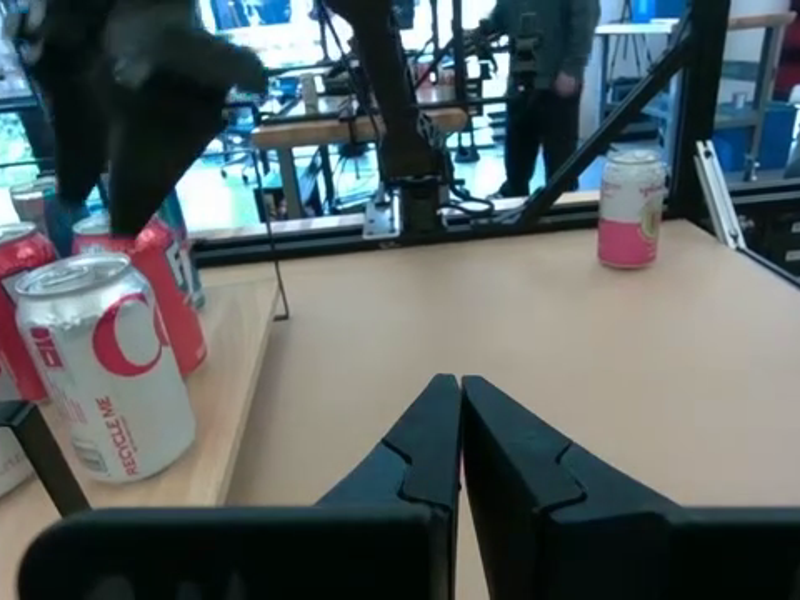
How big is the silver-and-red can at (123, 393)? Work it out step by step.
Real size ~ 12.9 cm
Opposite edges: (64, 261), (158, 471)
Size in the image = sqrt((158 - 64)**2 + (471 - 261)**2) = 230 px
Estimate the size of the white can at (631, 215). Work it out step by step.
Real size ~ 12.7 cm
Opposite edges: (627, 268), (636, 150)
Size in the image = sqrt((636 - 627)**2 + (268 - 150)**2) = 118 px
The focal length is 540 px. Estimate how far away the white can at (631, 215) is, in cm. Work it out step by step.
Distance from the camera = focal length * real size / size in the image = 540 * 12.7 / 118 = 58.1 cm
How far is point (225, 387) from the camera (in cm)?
39.8
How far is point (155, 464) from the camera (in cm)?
31.5
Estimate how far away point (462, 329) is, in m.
0.538
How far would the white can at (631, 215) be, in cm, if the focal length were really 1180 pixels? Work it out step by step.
Distance from the camera = focal length * real size / size in the image = 1180 * 12.7 / 118 = 127.0 cm
